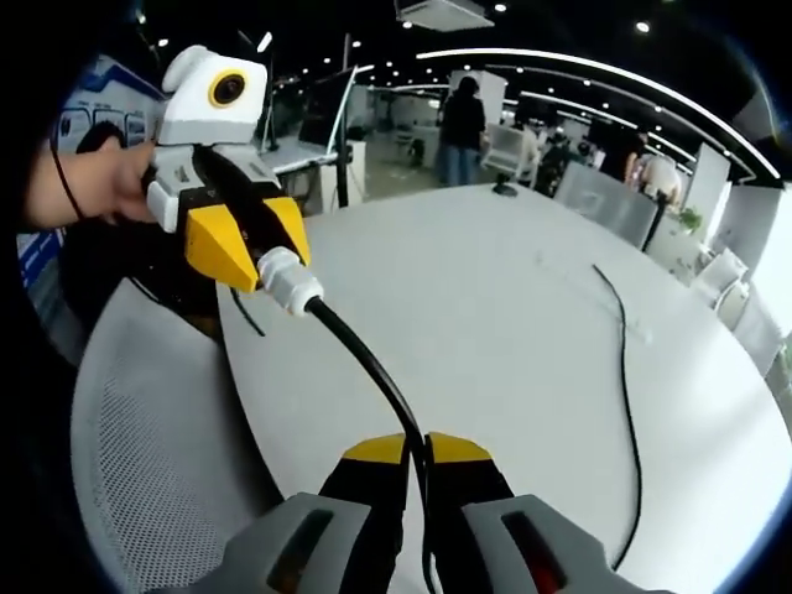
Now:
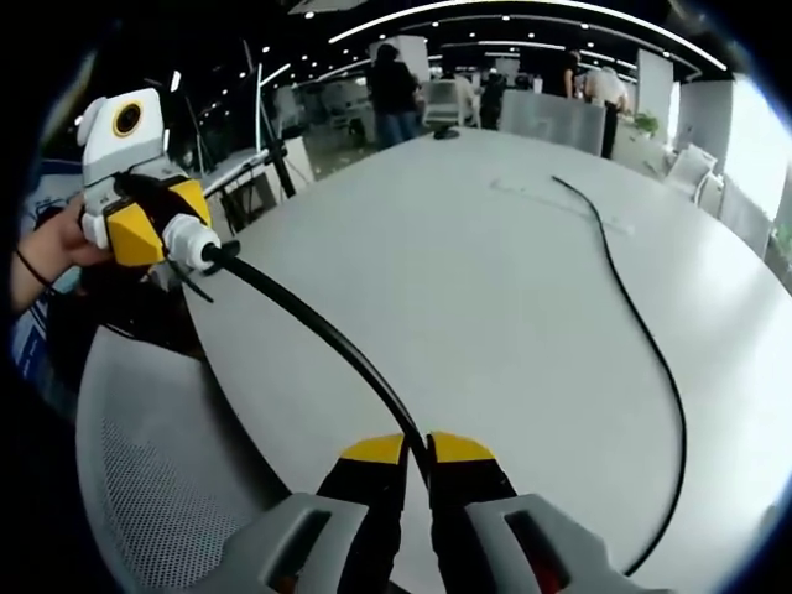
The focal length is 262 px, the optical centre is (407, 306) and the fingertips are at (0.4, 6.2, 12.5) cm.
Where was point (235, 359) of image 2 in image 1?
[257, 359]
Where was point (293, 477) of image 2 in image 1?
[289, 481]
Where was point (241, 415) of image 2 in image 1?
[249, 413]
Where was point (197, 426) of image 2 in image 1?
[201, 410]
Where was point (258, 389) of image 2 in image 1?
[274, 397]
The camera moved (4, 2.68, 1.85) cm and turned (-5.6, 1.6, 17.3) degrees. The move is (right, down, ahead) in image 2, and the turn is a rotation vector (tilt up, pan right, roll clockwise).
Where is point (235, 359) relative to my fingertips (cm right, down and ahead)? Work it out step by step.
Same point in image 1: (257, 359)
Lens distortion: too large to triangulate
Depth by eye ~ 27.5 cm
Right of the camera ~ -21.7 cm
Down from the camera ~ 6.7 cm
From the fingertips = (right, down, depth) - fingertips = (-21.7, 6.7, 27.5) - (0.4, 6.2, 12.5) = (-22.1, 0.5, 15.0) cm
Between the fingers? no
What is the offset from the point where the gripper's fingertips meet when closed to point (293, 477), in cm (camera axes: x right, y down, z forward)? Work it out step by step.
Same point in image 1: (289, 481)
Lens distortion: too large to triangulate
Depth by eye ~ 17.9 cm
Right of the camera ~ -10.0 cm
Down from the camera ~ 15.0 cm
From the fingertips = (right, down, depth) - fingertips = (-10.0, 15.0, 17.9) - (0.4, 6.2, 12.5) = (-10.4, 8.8, 5.4) cm
Between the fingers? no
